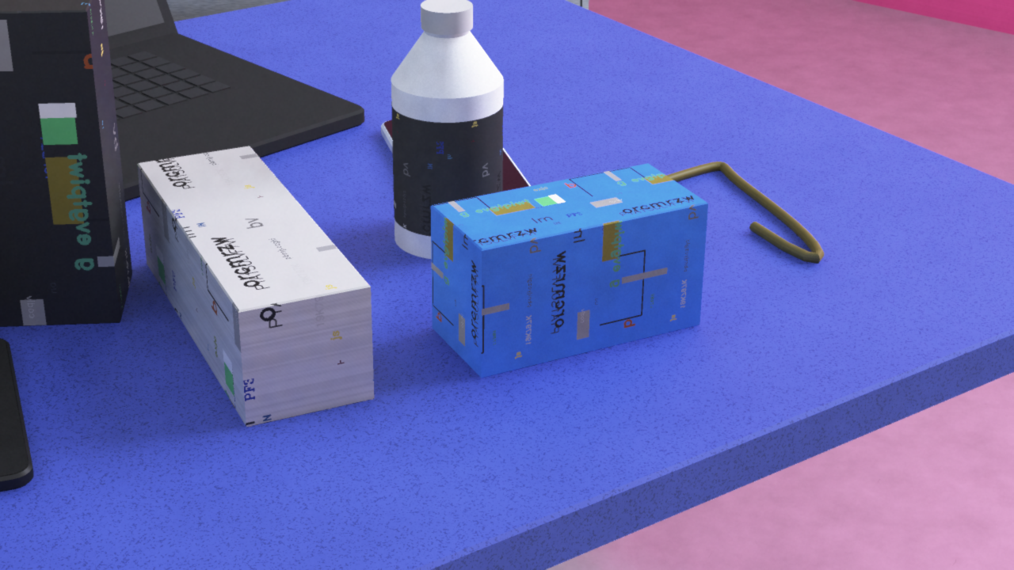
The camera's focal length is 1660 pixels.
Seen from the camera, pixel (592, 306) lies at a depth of 88 centimeters.
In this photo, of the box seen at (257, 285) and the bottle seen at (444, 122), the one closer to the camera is the box.
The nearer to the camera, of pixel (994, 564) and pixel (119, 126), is pixel (119, 126).
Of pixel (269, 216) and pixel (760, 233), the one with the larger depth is pixel (760, 233).
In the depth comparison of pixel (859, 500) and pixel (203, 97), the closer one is pixel (203, 97).
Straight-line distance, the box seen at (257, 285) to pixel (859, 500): 140 centimeters.
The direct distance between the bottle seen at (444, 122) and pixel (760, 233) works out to 21 centimeters.
